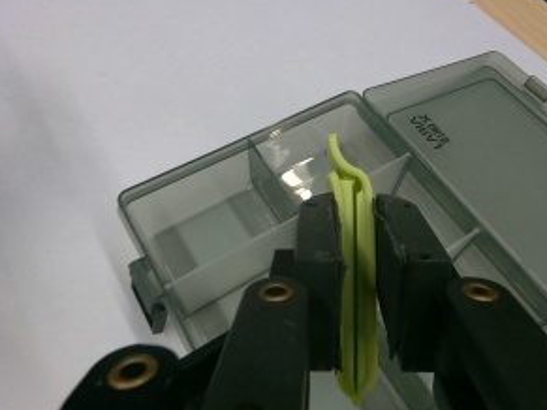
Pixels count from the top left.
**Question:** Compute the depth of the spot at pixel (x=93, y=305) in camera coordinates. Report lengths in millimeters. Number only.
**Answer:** 203

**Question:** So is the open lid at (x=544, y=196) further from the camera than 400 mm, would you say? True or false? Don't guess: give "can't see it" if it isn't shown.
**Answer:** false

